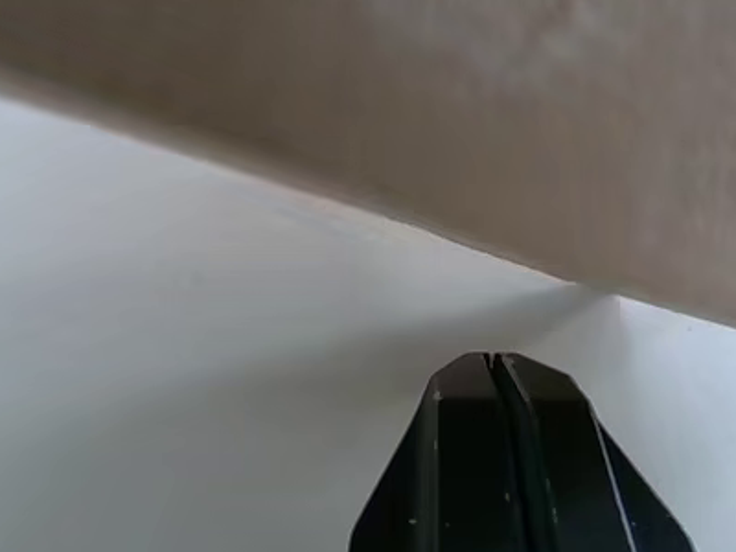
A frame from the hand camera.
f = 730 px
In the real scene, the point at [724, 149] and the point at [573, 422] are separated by 45mm, point to point.
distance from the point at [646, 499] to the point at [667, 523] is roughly 3mm
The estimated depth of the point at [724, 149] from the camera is 90mm.
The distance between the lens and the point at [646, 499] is 64mm.
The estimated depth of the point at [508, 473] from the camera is 66mm.
